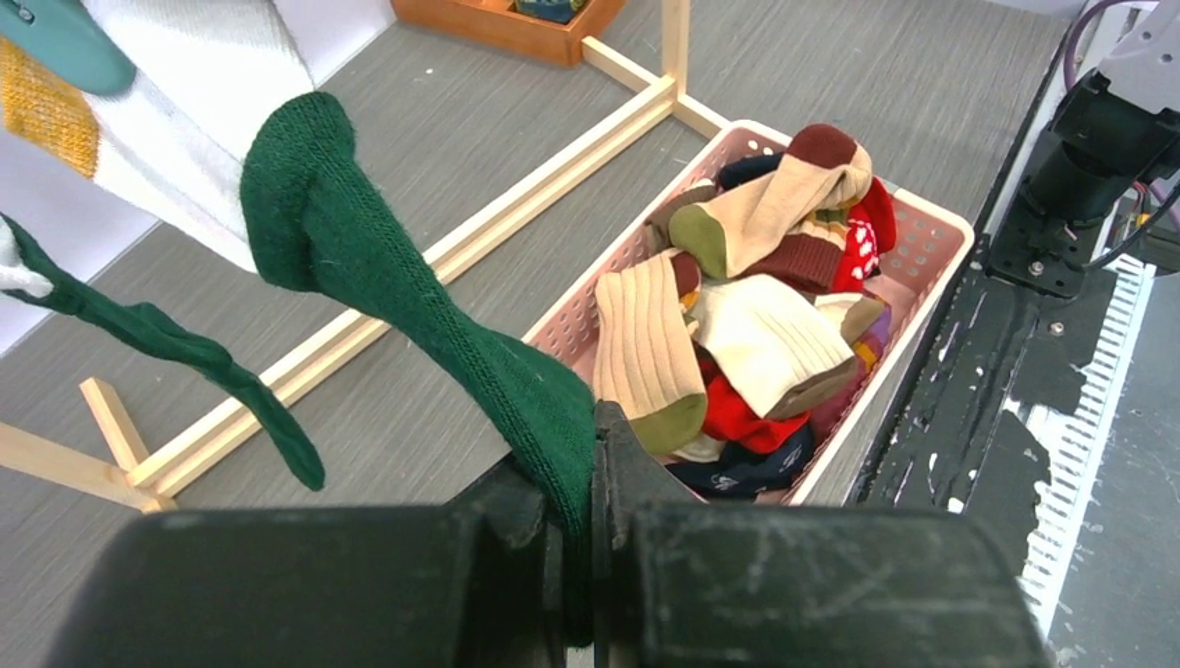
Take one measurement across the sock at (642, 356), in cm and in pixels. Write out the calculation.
True size ≈ 6.7 cm
Edge pixels: (595, 362), (691, 350)
Size in the image = √((691 − 595)² + (362 − 350)²) = 97 px
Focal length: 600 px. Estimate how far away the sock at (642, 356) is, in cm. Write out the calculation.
Depth = focal length × true size / size in the image = 600 × 6.7 / 97 = 41.4 cm
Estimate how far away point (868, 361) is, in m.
0.42
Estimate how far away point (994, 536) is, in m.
0.41
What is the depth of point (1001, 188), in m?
0.55
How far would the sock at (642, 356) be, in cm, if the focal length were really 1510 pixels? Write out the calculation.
Depth = focal length × true size / size in the image = 1510 × 6.7 / 97 = 104.3 cm
